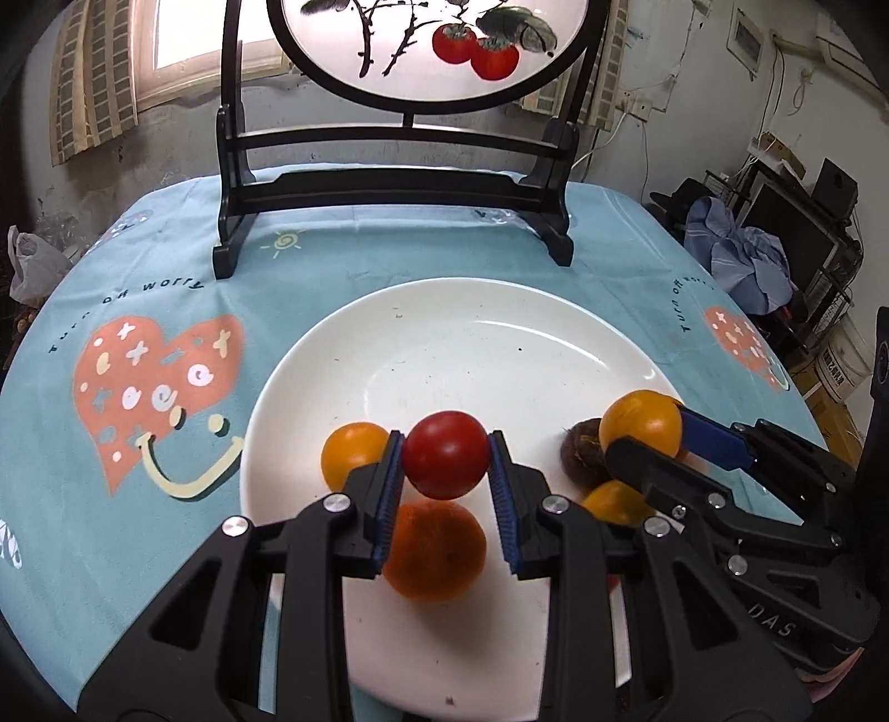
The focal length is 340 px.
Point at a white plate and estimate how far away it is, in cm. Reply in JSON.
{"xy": [445, 344], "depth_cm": 22.5}
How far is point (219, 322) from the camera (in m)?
0.207
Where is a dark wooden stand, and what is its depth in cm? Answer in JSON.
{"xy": [389, 184], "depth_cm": 31.3}
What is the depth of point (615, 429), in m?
0.143
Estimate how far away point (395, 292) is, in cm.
21.8
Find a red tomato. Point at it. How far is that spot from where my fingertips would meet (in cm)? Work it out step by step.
Where the fingertips would meet: at (443, 441), depth ≈ 13.1 cm
Red tomato: at (445, 462), depth ≈ 10.2 cm
Forward = object depth - fingertip depth = 10.2 - 13.1 = -2.9 cm
Right of the fingertips ≈ 0.0 cm
Down from the fingertips ≈ -0.1 cm
Total distance = √(forward² + right² + down²) = √((-2.9)² + 0.0² + (-0.1)²) = 2.9 cm
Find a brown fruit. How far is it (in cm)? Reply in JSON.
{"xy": [583, 452], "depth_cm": 16.3}
